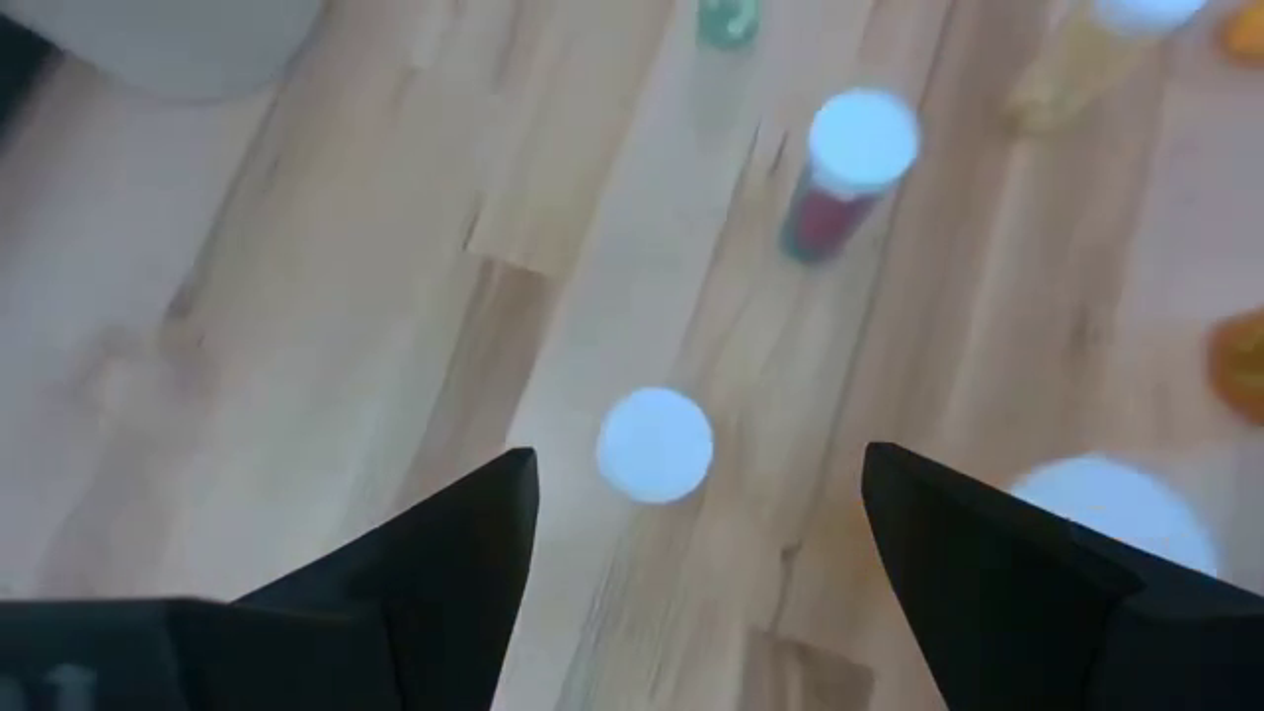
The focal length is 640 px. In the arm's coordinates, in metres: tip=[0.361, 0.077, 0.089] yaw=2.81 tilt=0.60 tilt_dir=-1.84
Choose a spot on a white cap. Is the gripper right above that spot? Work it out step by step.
White cap: pixel (656, 427)
Spot straight below the gripper: (690, 485)
Gap right in the picture ≈ -0.008 m
Gap up in the picture ≈ 0.013 m
Picture right, in the arm's axes = (cos(yaw), sin(yaw)) = (cos(2.81), sin(2.81)) = (-0.946, 0.326)
Picture up, in the arm's axes = (-sin(yaw), cos(yaw)) = (-0.326, -0.946)
Move = gap right × picture right + gap up × picture up = -0.008 × (-0.946, 0.326) + 0.013 × (-0.326, -0.946) = (0.003, -0.015) m
Target = tip + move = (0.361, 0.077) + (0.003, -0.015) = (0.364, 0.062) m
Length of the move = √(0.003² + (-0.015)²) = 0.015 m
Lined up (within 0.02 m)? 0.015 < 0.02, so yes
